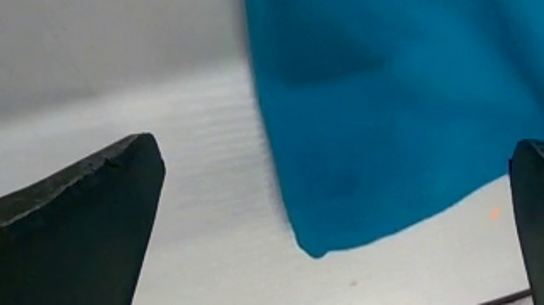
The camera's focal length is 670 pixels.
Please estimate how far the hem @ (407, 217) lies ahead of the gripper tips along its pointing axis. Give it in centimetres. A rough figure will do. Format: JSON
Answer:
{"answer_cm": 2}
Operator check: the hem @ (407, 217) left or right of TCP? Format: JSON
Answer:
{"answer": "right"}
